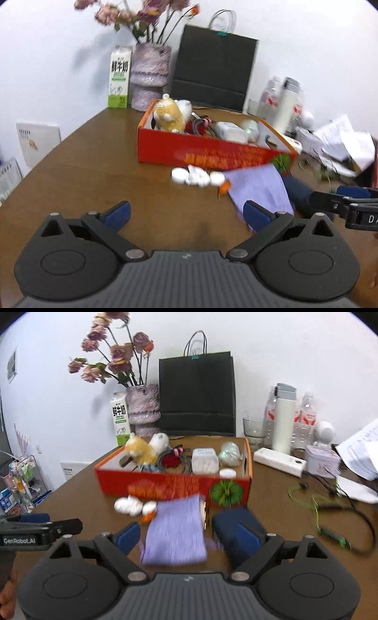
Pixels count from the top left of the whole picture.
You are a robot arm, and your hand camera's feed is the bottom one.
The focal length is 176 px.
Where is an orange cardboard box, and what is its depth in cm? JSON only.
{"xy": [165, 485], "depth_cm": 31.6}
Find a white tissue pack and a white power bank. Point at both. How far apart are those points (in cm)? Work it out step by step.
White tissue pack: at (204, 461), depth ≈ 41.6 cm
White power bank: at (279, 461), depth ≈ 42.0 cm
Difference across the image ≈ 20.3 cm
Depth difference = 42.0 − 41.6 = 0.4 cm
Total distance = √(difference across the image² + depth difference²) = √(20.3² + 0.4²) = 20.3 cm
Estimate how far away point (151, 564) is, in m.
0.22
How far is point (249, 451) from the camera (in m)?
0.37
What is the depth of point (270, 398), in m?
0.52
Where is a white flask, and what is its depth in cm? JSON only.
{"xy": [283, 418], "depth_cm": 42.3}
